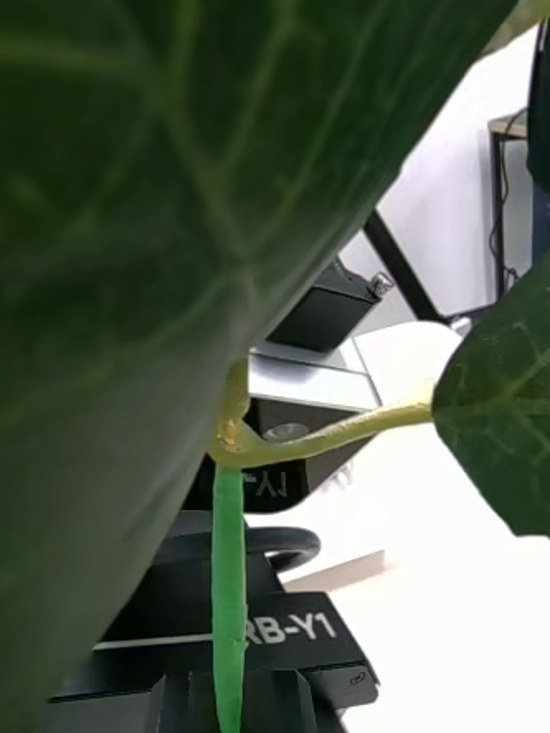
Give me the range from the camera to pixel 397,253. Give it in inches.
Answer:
about 46.1 inches
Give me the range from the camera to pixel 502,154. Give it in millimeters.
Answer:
about 2154 millimeters
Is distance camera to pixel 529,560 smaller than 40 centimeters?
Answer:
no
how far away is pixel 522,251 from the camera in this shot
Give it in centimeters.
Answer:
about 233.6 centimeters
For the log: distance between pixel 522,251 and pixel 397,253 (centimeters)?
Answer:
about 134.7 centimeters
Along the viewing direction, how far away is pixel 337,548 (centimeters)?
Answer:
about 53.6 centimeters
